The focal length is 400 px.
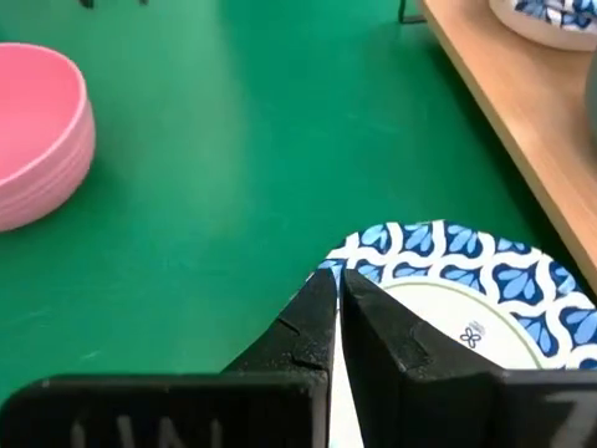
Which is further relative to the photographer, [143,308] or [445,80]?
[445,80]

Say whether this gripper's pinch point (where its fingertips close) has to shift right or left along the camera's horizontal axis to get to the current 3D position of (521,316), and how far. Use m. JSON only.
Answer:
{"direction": "right", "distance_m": 0.120}

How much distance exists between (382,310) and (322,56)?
36.8 centimetres

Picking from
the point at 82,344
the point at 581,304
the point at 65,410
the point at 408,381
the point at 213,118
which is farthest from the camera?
the point at 213,118

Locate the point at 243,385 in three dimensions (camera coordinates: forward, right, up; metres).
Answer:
(0.035, -0.005, -0.014)

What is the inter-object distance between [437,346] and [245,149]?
0.939 feet

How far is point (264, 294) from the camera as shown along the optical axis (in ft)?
0.86

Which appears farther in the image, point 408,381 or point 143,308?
point 143,308

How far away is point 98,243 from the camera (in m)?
0.29

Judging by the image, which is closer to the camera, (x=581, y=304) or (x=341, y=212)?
(x=581, y=304)

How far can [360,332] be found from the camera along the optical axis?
82mm

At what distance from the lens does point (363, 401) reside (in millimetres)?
83

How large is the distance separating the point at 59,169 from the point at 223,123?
0.14m

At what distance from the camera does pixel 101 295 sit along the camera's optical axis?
263mm

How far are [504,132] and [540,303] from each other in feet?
0.41

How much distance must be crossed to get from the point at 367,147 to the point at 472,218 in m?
0.10

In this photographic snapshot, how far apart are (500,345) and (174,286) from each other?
0.675 ft

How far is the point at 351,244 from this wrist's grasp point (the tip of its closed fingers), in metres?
0.12

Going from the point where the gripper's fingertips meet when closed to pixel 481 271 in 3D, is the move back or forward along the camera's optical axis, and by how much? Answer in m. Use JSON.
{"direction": "forward", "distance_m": 0.131}

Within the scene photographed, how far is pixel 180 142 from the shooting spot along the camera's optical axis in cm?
33.8

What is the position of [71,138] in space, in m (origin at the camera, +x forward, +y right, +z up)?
(0.246, -0.138, 0.052)

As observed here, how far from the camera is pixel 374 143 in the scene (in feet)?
1.09

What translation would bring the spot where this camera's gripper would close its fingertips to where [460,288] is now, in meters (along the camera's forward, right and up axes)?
(0.141, 0.089, -0.021)

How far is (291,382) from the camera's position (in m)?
0.04

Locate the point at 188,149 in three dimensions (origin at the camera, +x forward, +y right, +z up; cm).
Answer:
(33.3, -9.0, 6.1)

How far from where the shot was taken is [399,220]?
290 millimetres

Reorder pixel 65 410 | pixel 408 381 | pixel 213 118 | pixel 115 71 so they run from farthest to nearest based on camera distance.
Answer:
1. pixel 115 71
2. pixel 213 118
3. pixel 408 381
4. pixel 65 410
